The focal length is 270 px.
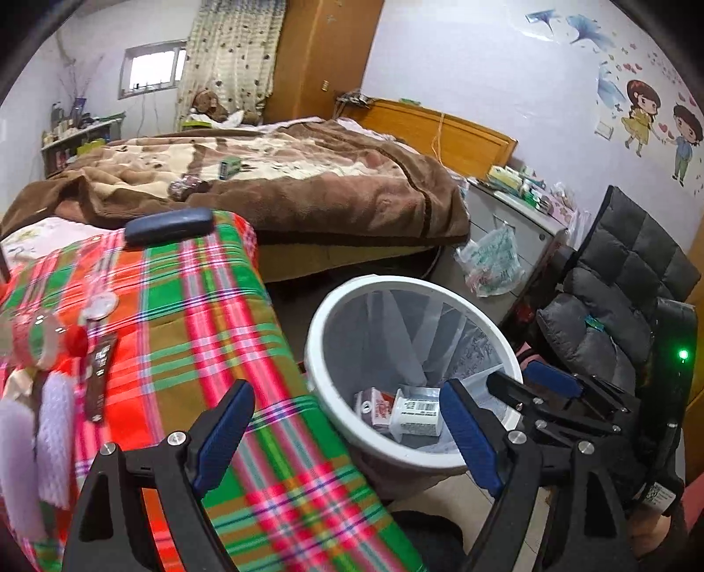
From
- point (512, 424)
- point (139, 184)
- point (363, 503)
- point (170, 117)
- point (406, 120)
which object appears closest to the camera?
point (363, 503)

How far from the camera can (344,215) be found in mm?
708

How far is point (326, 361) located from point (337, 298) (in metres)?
0.071

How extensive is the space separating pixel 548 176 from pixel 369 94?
4.962 ft

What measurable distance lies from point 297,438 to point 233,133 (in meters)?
1.788

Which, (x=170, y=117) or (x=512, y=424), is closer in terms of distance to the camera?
(x=512, y=424)

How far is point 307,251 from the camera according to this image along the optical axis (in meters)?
0.716

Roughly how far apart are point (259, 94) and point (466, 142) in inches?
77.62

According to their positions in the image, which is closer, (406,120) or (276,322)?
(276,322)

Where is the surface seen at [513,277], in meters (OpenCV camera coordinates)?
(0.576, -0.108, 0.820)

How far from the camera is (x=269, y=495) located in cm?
13.9

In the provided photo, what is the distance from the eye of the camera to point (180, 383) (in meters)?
0.179

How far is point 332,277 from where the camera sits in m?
0.964

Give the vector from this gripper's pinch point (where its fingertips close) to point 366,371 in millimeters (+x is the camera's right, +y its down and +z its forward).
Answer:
(24, 52, 236)

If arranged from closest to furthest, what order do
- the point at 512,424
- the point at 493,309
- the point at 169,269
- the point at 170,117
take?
the point at 512,424 → the point at 169,269 → the point at 493,309 → the point at 170,117

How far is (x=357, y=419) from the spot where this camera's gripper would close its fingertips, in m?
0.079

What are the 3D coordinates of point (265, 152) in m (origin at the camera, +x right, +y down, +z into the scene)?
(-0.377, -0.709, 1.036)

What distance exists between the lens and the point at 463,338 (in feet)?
1.132

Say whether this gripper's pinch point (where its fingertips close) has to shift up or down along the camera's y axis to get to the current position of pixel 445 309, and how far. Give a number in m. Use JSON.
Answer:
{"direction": "up", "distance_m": 0.034}

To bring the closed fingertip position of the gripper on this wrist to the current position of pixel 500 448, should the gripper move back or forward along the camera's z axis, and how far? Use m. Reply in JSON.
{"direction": "back", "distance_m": 0.065}

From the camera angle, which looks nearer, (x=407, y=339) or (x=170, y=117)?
(x=407, y=339)

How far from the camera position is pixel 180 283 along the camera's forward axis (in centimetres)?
25.7

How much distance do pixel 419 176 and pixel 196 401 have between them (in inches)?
41.98

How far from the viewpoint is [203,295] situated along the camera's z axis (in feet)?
0.825

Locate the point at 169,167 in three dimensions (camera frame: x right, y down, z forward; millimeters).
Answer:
(-638, -502, 707)

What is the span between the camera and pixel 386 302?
34.9 cm

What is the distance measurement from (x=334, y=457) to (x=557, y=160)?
143.6 cm
